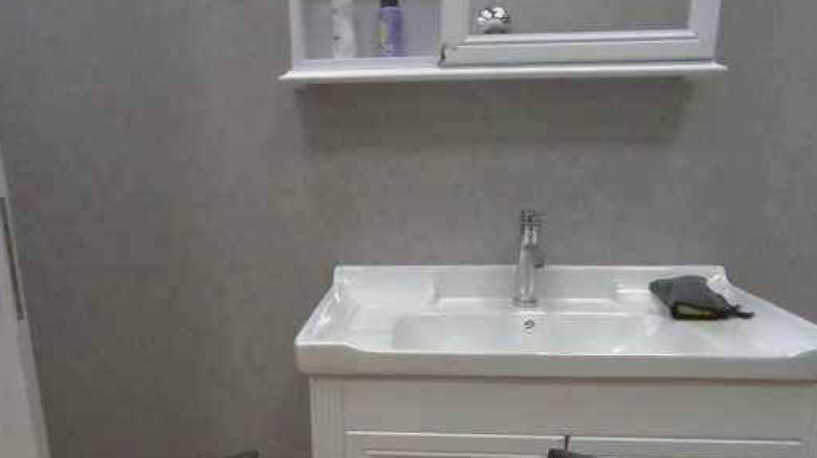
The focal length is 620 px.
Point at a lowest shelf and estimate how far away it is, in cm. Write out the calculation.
Pixel: (402, 71)
Endpoints: (286, 73), (721, 64)
Span in pixels = √((721 - 286)² + (73 - 64)²) = 435 px
Real span ≈ 76.5 cm
Depth = focal length × real span / span in pixels = 620 × 76.5 / 435 = 109.0 cm
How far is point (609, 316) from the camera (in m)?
1.202
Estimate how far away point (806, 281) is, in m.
1.272
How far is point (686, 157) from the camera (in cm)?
122.7
